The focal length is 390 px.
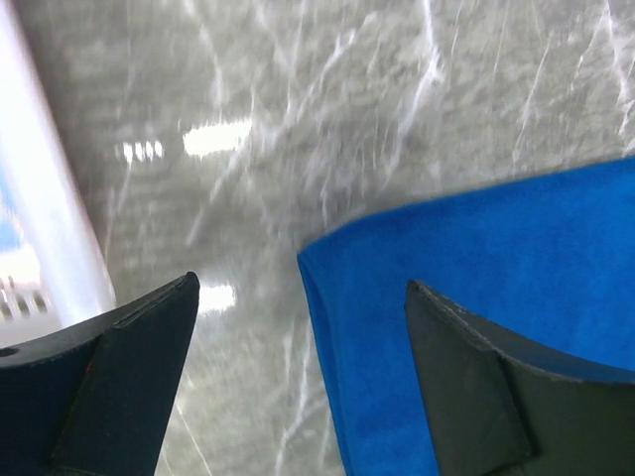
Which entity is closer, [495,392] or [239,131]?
[495,392]

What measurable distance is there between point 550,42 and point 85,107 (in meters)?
0.268

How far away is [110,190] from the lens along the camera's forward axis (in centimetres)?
21.6

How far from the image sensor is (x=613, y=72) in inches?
9.42

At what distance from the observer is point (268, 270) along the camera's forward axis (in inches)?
9.40

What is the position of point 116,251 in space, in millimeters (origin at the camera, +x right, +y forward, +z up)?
(-116, 224, -6)

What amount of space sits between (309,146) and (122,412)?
0.553 ft

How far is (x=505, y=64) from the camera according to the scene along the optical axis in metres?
0.229

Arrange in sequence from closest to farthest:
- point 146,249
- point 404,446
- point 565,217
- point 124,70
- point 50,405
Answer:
point 50,405, point 124,70, point 146,249, point 565,217, point 404,446

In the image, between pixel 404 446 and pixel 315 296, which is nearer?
pixel 315 296

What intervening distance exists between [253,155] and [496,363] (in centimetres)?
17.8

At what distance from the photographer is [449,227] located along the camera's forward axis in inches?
9.67

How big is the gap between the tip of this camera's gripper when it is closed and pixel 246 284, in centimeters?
9.7

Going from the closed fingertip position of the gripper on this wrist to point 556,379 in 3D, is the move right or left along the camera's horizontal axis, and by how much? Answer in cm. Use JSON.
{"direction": "right", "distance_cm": 4.1}

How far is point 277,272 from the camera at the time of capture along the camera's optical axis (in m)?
0.240

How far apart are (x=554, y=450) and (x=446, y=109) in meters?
0.208

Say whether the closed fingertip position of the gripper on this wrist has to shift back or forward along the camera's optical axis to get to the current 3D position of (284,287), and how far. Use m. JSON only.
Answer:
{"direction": "forward", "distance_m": 0.093}

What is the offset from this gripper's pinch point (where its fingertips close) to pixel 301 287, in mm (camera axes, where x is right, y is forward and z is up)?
(-3, 95, -12)

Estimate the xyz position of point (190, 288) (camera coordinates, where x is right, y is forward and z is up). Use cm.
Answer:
(-4.7, 14.4, -1.8)

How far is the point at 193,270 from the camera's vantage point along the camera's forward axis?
23.2 cm

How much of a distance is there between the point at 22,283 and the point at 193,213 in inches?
3.54

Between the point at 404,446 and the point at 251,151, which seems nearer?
the point at 251,151

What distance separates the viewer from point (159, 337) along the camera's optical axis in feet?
0.375

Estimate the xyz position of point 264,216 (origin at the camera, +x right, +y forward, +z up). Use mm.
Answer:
(-31, 231, 14)

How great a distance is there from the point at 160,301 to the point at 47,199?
0.153 ft

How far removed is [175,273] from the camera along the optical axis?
231mm

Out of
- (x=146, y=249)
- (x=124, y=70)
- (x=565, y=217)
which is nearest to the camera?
(x=124, y=70)
